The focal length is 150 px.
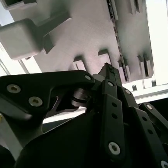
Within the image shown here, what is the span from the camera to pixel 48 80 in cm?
9.6

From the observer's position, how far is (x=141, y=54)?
10.36 inches

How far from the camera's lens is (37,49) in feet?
0.438

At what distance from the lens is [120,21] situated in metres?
0.239

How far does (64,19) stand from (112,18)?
0.224 feet

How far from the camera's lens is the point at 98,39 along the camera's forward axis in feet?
0.846

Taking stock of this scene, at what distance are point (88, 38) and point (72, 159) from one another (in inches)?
8.87

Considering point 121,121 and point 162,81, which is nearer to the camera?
point 121,121

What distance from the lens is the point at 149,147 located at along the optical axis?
71mm

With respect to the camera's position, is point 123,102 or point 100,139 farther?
point 123,102

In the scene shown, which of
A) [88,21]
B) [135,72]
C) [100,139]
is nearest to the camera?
[100,139]

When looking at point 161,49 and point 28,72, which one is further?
point 28,72

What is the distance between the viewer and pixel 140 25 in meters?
0.238

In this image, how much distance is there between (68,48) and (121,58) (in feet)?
0.308

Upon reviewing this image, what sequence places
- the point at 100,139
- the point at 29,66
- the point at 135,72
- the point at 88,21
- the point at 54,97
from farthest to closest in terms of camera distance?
the point at 29,66 → the point at 135,72 → the point at 88,21 → the point at 54,97 → the point at 100,139

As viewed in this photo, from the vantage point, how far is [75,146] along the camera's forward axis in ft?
0.221

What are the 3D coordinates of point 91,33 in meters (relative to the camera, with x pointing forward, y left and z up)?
(0.254, -0.012, 0.084)

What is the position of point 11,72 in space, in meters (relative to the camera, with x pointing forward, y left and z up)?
(0.323, 0.146, 0.023)

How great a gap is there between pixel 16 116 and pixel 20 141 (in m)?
0.011

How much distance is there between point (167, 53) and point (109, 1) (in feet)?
0.460

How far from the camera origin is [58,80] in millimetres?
100

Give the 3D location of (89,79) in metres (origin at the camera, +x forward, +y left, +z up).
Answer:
(0.118, -0.004, 0.004)

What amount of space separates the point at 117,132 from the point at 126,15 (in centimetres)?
21.1
